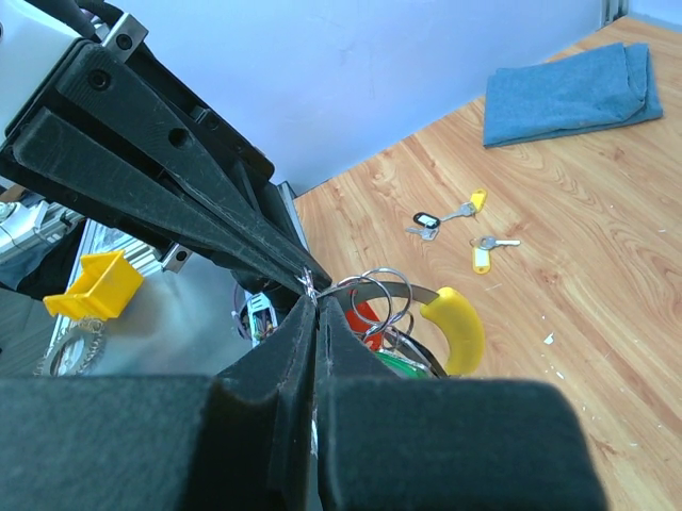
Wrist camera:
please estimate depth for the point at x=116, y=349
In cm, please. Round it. 76 cm
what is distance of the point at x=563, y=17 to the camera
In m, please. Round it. 0.79 m
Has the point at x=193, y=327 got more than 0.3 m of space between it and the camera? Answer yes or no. Yes
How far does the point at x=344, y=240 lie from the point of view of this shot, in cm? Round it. 70 cm
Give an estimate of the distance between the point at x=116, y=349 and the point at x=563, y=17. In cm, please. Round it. 106 cm
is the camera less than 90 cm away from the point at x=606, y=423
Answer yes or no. Yes
